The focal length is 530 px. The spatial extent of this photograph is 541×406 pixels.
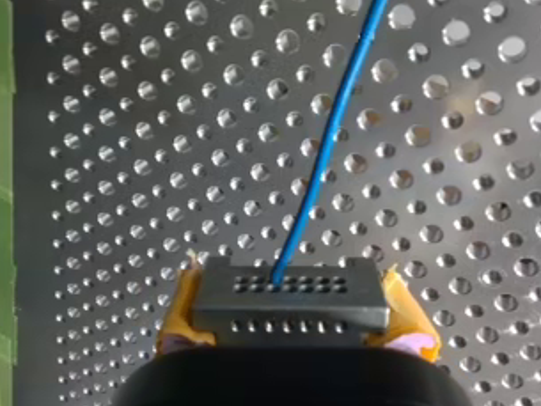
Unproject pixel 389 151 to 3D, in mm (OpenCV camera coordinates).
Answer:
(49, -21, 220)

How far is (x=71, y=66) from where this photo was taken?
0.26 metres

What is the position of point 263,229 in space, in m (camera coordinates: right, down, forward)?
(-0.003, 0.013, 0.259)

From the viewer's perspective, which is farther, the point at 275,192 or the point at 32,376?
the point at 32,376

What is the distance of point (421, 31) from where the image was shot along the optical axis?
0.19 meters

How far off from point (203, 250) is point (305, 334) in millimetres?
169

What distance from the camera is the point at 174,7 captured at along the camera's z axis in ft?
0.73

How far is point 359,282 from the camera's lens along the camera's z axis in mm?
120

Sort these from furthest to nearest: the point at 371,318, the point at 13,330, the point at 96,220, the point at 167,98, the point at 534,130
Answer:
the point at 13,330 → the point at 96,220 → the point at 167,98 → the point at 534,130 → the point at 371,318

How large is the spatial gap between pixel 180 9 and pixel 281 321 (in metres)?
0.16

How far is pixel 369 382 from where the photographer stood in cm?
7.6

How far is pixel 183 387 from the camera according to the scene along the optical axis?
0.248ft

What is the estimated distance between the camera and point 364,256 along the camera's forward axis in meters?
0.25

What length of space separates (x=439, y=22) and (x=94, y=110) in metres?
0.16

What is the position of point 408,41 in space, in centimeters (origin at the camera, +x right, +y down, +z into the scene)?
(5.1, -5.9, 19.7)

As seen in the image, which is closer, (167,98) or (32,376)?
(167,98)

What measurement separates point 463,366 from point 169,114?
18.5cm

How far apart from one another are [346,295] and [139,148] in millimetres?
173

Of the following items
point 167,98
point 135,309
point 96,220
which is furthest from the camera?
point 135,309

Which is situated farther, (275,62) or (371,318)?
(275,62)

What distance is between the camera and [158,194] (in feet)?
0.89

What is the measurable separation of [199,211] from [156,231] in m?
0.03

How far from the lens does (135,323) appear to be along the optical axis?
32.2 centimetres
